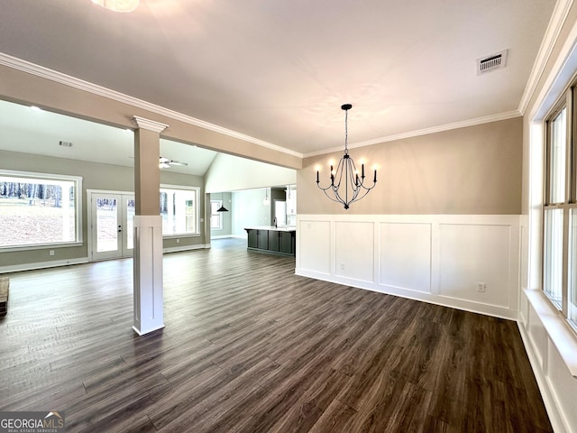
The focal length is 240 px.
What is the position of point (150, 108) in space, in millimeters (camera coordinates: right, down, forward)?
(-1673, -1303, 2854)

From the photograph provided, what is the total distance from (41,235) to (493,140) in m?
9.88

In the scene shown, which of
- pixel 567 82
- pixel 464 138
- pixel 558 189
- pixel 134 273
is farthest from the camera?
pixel 464 138

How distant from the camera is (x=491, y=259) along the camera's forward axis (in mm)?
3281

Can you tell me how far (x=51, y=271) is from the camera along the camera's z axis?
5.77 m

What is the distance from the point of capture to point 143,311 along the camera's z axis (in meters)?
2.79

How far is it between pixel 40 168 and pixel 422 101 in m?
8.63

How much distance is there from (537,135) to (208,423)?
3.98 metres

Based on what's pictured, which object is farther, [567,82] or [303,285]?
[303,285]

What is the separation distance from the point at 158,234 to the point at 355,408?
2.70m

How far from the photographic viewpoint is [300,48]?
6.14 feet

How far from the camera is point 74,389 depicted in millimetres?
1915

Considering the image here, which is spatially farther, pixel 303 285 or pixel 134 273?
pixel 303 285

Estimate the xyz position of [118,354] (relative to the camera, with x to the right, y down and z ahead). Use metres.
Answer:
(-1.73, 1.40, 2.40)

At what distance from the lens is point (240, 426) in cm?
160

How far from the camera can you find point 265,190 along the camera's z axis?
12336 millimetres

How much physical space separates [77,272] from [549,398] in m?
7.98

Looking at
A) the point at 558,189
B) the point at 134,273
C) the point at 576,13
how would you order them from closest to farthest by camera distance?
the point at 576,13
the point at 558,189
the point at 134,273

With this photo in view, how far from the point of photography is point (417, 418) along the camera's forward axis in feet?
5.44

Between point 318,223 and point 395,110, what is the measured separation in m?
2.68

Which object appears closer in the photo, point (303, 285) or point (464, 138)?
point (464, 138)

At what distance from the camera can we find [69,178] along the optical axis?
654cm

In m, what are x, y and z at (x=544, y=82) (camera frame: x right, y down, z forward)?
(2.15, -1.12, 1.98)
